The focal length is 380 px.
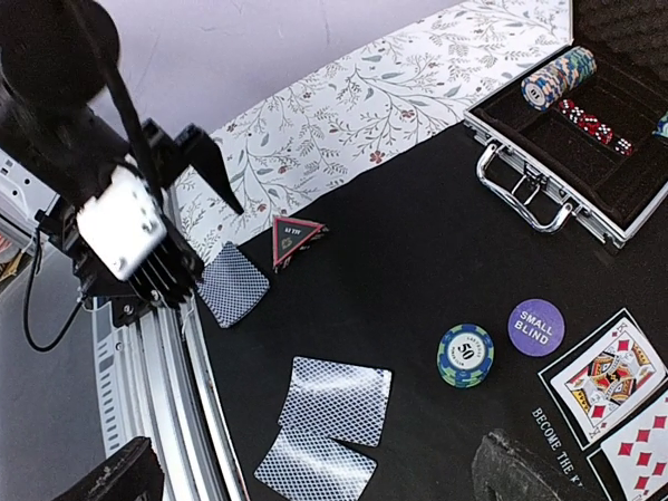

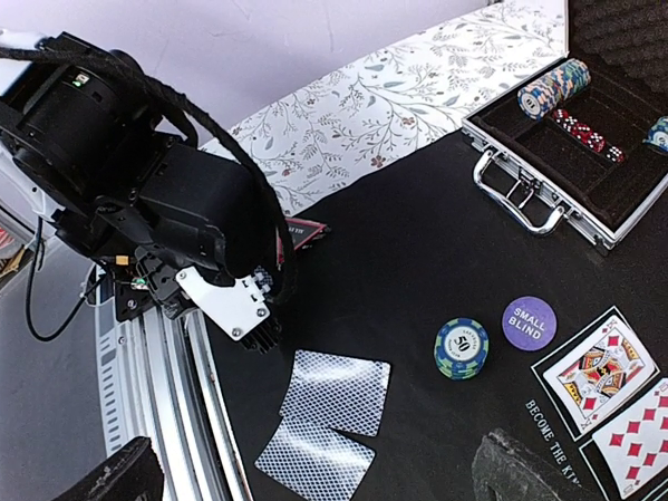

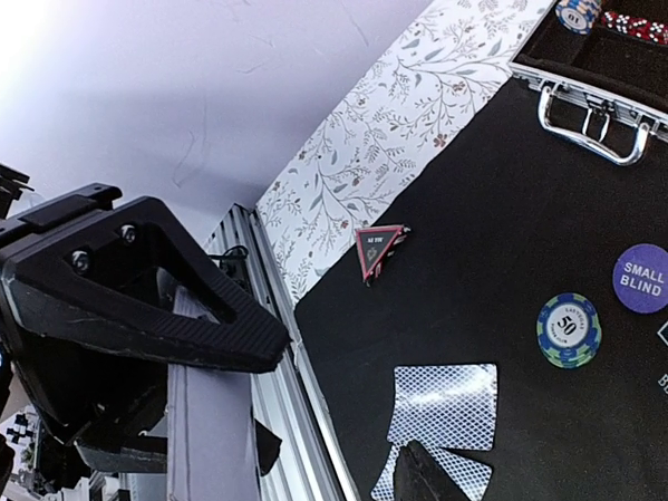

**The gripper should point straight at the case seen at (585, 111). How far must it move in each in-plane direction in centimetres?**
Right: 22.4 centimetres, then up: 10.0 centimetres

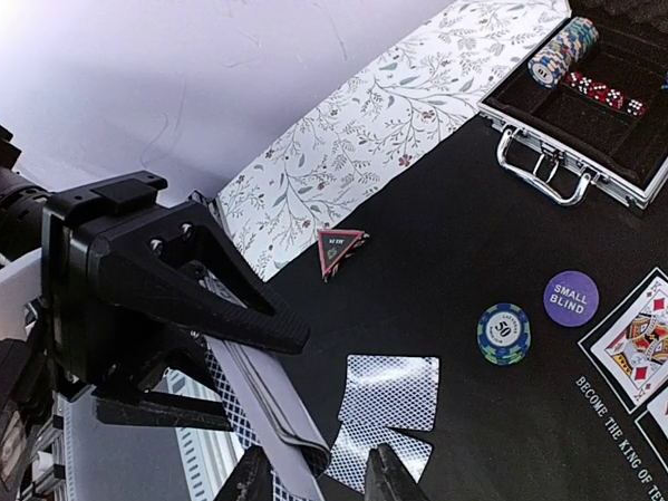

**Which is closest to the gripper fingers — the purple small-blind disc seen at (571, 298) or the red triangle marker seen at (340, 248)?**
The purple small-blind disc

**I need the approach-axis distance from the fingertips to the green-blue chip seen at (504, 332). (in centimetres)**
About 14.3 centimetres

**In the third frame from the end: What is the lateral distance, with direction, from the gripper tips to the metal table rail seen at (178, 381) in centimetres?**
Left: 14.0 centimetres

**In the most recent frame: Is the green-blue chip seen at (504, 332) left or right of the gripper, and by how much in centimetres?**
Right: 13.9 centimetres

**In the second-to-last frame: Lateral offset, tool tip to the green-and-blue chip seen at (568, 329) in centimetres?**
Right: 15.0 centimetres

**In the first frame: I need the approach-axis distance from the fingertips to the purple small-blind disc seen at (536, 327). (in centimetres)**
About 14.9 centimetres

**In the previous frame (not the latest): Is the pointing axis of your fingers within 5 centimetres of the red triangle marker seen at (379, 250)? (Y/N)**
N

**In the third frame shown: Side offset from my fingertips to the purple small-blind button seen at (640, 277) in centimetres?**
Right: 20.9 centimetres

